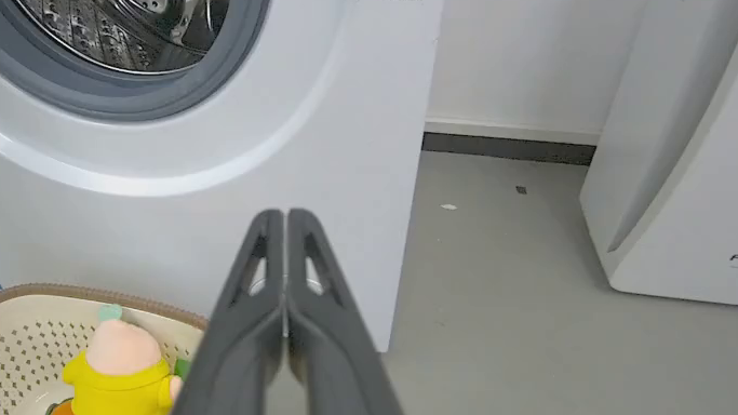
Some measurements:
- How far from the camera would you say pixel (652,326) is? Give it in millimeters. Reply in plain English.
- The camera sees pixel (652,326) at a depth of 769 mm.
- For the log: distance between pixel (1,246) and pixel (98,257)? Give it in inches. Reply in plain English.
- Going straight from pixel (1,246) to pixel (98,257) covers 5.5 in.
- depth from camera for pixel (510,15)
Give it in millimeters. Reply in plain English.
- Seen from the camera, pixel (510,15) lies at a depth of 881 mm.
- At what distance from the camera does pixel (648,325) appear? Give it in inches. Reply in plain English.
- The distance from the camera to pixel (648,325) is 30.3 in.
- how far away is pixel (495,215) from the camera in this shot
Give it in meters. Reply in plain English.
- Relative to the camera, pixel (495,215) sits at a depth of 0.936 m.
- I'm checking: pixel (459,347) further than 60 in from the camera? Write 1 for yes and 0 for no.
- 0
